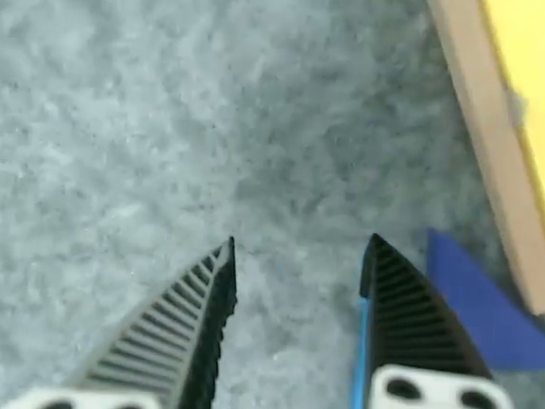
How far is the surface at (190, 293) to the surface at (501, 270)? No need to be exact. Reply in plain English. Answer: Around 0.11 meters, point to point.
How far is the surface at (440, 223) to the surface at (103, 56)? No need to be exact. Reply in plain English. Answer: Around 0.12 meters, point to point.
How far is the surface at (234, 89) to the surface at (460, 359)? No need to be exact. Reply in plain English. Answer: Around 0.10 meters, point to point.
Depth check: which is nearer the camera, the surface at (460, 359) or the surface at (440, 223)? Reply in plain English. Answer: The surface at (460, 359) is in front.
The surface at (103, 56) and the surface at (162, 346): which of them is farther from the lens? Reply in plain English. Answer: Looks like the surface at (103, 56).
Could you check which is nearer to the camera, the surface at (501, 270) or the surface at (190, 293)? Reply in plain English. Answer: The surface at (190, 293) is the nearer one.
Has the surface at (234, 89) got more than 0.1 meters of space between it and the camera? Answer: yes
